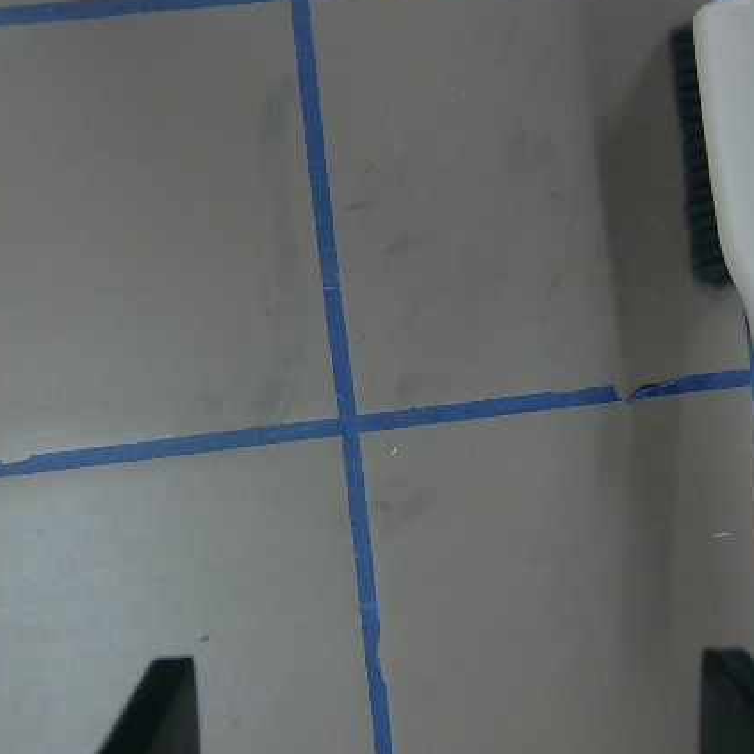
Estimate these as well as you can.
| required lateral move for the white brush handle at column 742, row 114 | right |
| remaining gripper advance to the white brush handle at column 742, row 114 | 28 centimetres |
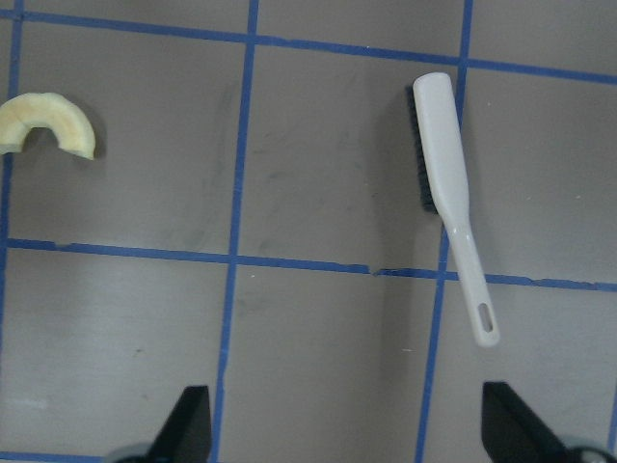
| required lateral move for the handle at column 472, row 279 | right |
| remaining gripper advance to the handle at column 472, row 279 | 30 centimetres |
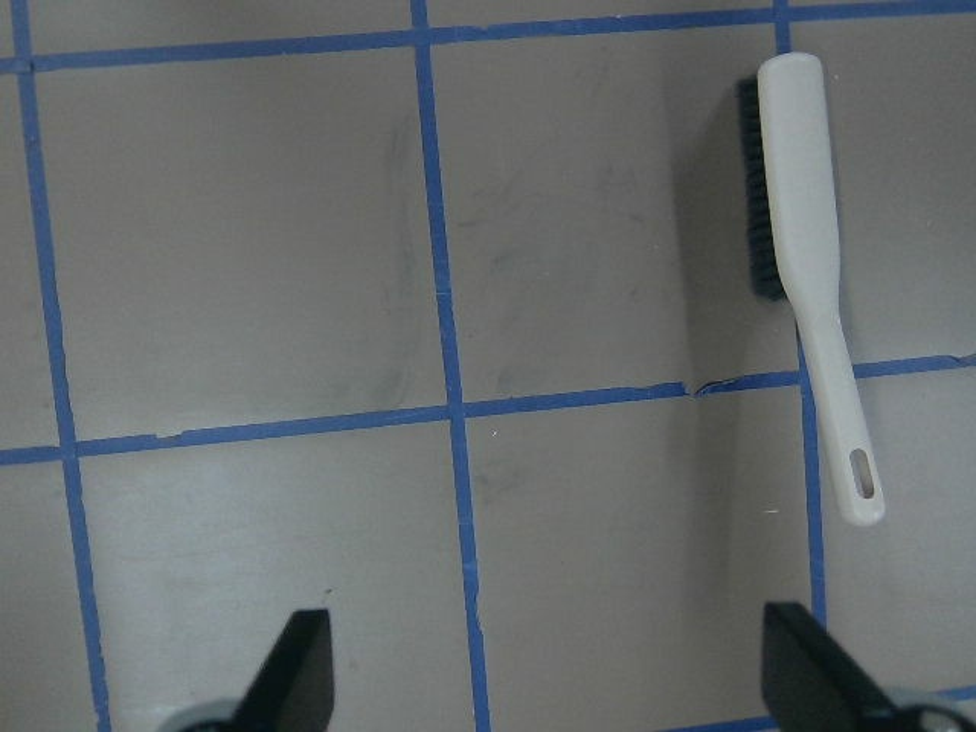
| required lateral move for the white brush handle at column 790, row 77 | right |
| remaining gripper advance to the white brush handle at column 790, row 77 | 28 centimetres |
